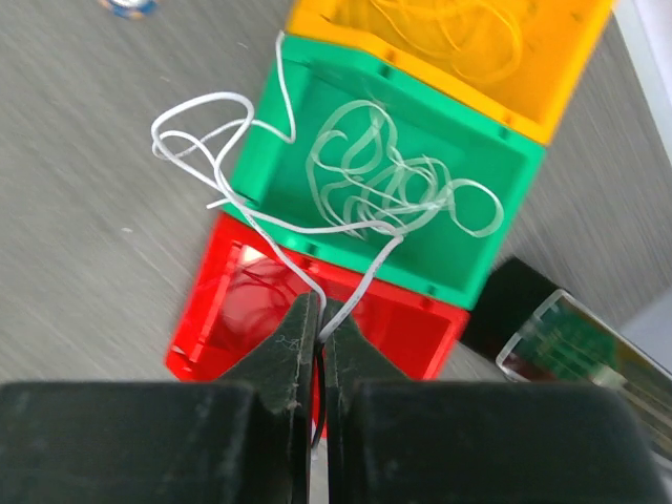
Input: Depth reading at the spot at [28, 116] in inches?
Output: Around 11.3 inches.
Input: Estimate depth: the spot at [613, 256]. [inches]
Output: 17.4 inches, roughly.
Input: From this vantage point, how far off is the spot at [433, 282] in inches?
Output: Maybe 12.1 inches.
